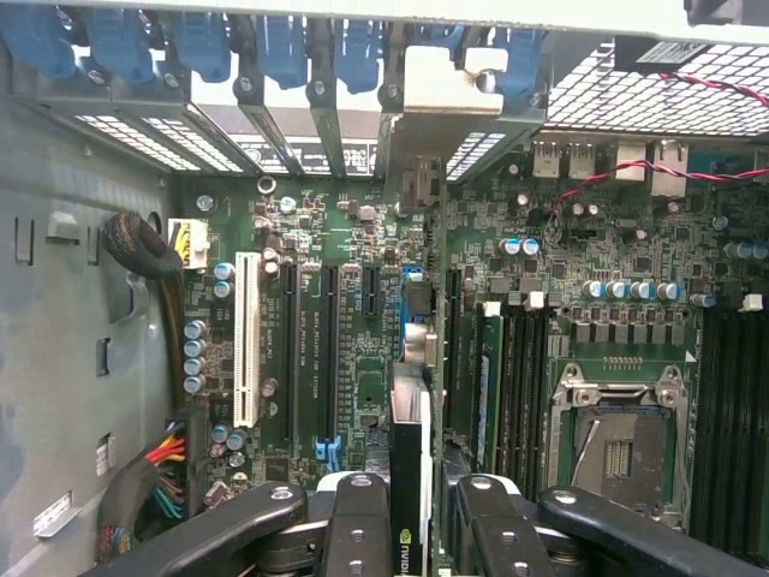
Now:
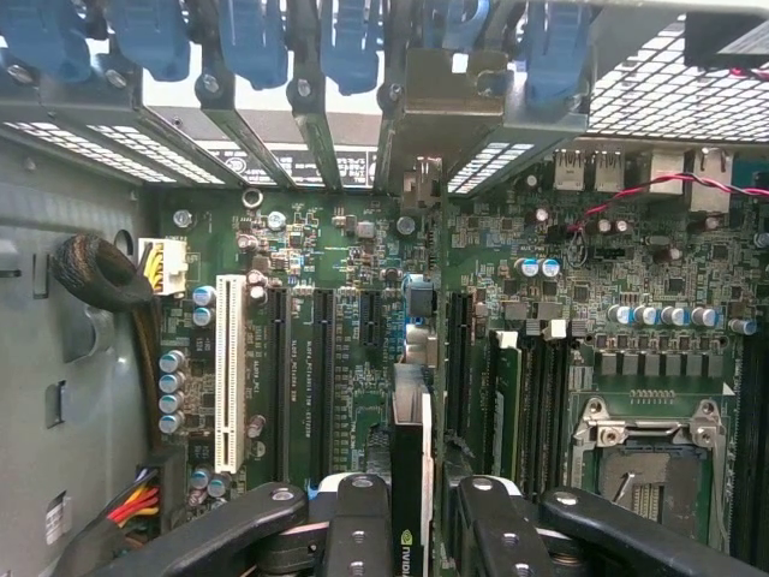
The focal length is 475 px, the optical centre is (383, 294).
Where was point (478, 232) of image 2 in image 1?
[467, 216]
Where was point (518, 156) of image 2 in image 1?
[494, 145]
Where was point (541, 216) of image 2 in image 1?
[522, 201]
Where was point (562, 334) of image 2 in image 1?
[540, 304]
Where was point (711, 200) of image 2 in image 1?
[670, 185]
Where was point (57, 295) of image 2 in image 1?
[104, 263]
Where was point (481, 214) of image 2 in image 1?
[469, 199]
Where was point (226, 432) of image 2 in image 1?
[244, 391]
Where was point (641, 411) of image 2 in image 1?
[612, 376]
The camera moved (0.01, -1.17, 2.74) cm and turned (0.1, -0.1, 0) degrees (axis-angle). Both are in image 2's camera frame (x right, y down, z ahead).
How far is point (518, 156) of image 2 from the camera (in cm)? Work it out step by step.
Match in image 1: (494, 145)
Lens distortion: small
With the camera's turn undone = (494, 145) rotated by (-0.1, 0.1, 0) degrees = (495, 146)
Disparity in x = 495 - 518 = -23 px
Pixels from centre = 495 - 383 = 112 px
Depth = (focal length * move right - pixels from centre * move ahead) / disparity = (475 * 0.01 - 112 * 2.74) / (-23) = (4.75 - 306.88) / (-23) = -302.13 / (-23) = 13.1 cm
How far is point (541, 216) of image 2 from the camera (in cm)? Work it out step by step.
Match in image 1: (522, 201)
Lens distortion: small
With the camera's turn undone = (522, 201) rotated by (-0.1, 0.1, 0) degrees = (523, 202)
Disparity in x = 523 - 541 = -18 px
Pixels from centre = 523 - 383 = 140 px
Depth = (focal length * move right - pixels from centre * move ahead) / disparity = (475 * 0.01 - 140 * 2.74) / (-18) = (4.75 - 383.6) / (-18) = -378.85 / (-18) = 21.0 cm
